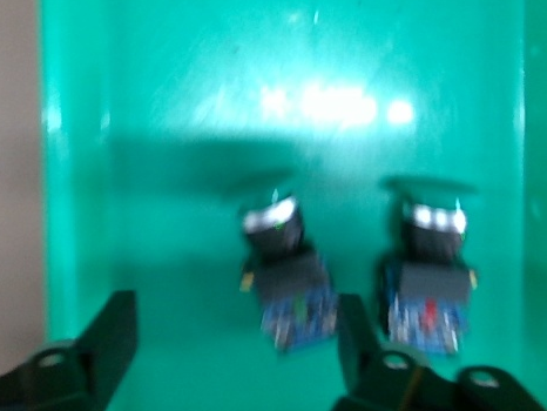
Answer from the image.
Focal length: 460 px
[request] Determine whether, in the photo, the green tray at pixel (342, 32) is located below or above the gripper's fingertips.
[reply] Above.
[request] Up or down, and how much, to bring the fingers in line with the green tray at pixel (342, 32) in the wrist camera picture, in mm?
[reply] Up 110 mm.
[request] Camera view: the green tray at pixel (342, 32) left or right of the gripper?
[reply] Right.
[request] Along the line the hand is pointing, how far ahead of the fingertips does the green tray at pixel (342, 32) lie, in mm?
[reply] 77 mm.
